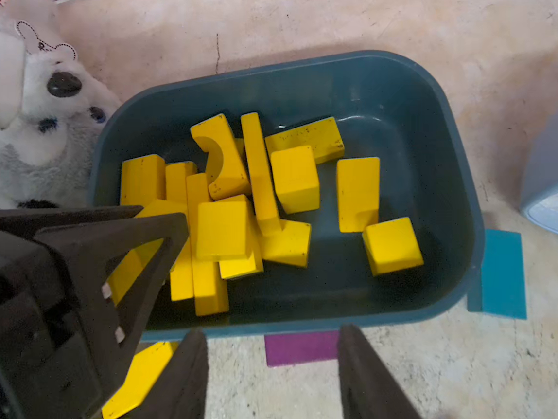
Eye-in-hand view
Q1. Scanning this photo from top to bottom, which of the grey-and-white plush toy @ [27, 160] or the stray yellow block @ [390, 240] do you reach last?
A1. the stray yellow block

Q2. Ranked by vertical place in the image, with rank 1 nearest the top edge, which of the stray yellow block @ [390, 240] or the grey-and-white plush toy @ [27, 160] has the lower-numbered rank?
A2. the grey-and-white plush toy

